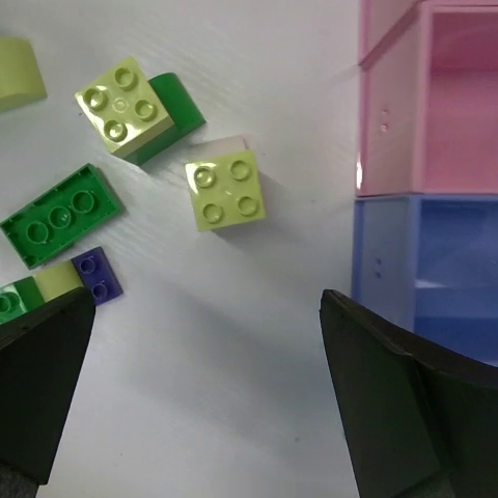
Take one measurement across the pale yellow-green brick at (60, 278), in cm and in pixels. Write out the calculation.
True span ~ 2.2 cm
Endpoints: (39, 288), (76, 272)
Span in pixels = sqrt((76 - 39)**2 + (288 - 272)**2) = 40 px
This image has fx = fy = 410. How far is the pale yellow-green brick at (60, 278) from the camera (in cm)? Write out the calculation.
Depth = focal length * true span / span in pixels = 410 * 2.2 / 40 = 22.6 cm
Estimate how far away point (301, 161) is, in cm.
23.6
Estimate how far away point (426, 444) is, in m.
0.07
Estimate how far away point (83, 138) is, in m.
0.24
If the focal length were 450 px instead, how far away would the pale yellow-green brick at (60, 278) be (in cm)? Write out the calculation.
Depth = focal length * true span / span in pixels = 450 * 2.2 / 40 = 24.8 cm
